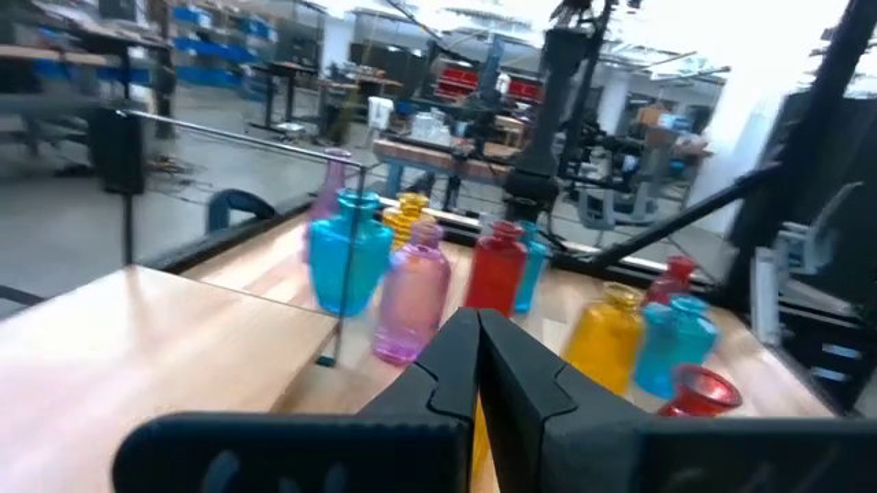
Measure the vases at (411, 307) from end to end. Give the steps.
Real size ≈ 13.6 cm
Opposite edges: (400, 365), (429, 219)
Size in the image = √((429 - 400)² + (365 - 219)²) = 149 px
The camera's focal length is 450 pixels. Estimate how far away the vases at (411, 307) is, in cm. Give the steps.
Depth = focal length · real size / size in the image = 450 · 13.6 / 149 = 41.1 cm
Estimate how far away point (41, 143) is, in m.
3.103
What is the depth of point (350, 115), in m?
4.471
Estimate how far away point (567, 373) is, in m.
0.071
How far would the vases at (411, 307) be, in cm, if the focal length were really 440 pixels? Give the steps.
Depth = focal length · real size / size in the image = 440 · 13.6 / 149 = 40.2 cm
